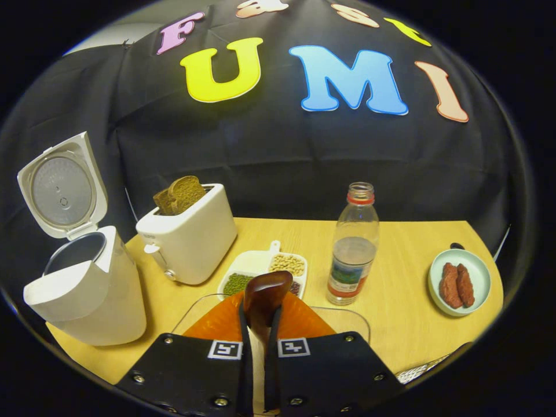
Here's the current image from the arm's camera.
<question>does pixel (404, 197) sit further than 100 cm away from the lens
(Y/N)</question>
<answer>N</answer>
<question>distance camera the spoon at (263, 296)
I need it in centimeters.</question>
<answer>The spoon at (263, 296) sits about 9.3 cm away.</answer>
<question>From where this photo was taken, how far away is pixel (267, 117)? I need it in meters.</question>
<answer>I'd say 0.515 m.</answer>
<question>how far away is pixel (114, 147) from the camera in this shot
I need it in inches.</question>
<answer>21.4 in from the camera.</answer>
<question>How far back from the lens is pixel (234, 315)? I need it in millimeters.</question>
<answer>It's roughly 95 mm from the lens.</answer>
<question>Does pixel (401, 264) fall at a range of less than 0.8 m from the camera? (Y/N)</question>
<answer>Y</answer>
